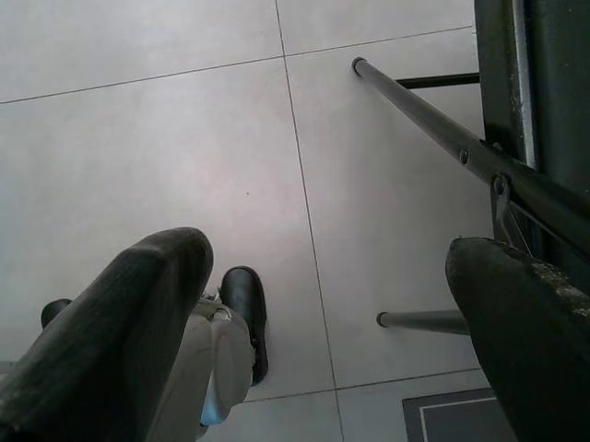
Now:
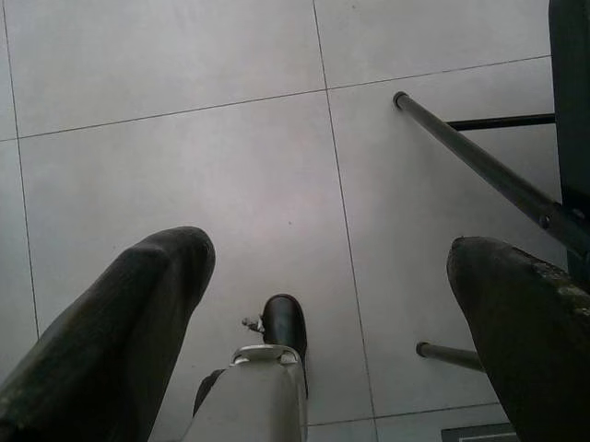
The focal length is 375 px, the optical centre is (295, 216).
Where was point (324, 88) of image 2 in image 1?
[282, 55]
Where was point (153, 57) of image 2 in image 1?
[105, 24]
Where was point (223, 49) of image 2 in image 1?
[177, 15]
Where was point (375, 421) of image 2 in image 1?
[336, 392]
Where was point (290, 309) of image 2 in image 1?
[248, 281]
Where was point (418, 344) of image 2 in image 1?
[379, 314]
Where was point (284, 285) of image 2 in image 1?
[242, 257]
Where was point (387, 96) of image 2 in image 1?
[346, 62]
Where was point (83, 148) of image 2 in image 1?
[34, 119]
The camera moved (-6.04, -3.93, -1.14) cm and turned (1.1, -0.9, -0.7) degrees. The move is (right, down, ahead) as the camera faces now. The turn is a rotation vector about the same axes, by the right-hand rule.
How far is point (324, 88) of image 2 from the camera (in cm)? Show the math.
In image 1: (282, 55)
Lens distortion: small
Without the rotation = (282, 55) rotated by (-1.1, 0.9, 0.7) degrees = (290, 63)
Parallax in x = 290 - 324 = -34 px
Pixels from centre = 290 - 295 = -5 px
Depth = (focal length · move right - pixels from centre · move ahead) / parallax = (375 · (-6.04) - (-5) · (-1.14)) / (-34) = (-2265 - 5.7) / (-34) = -2270.7 / (-34) = 66.8 cm
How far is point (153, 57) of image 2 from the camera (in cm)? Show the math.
In image 1: (105, 24)
Lens distortion: small
Without the rotation = (105, 24) rotated by (-1.1, 0.9, 0.7) degrees = (116, 32)
Parallax in x = 116 - 153 = -37 px
Pixels from centre = 116 - 295 = -179 px
Depth = (focal length · move right - pixels from centre · move ahead) / parallax = (375 · (-6.04) - (-179) · (-1.14)) / (-37) = (-2265 - 204.06) / (-37) = -2469.06 / (-37) = 66.7 cm
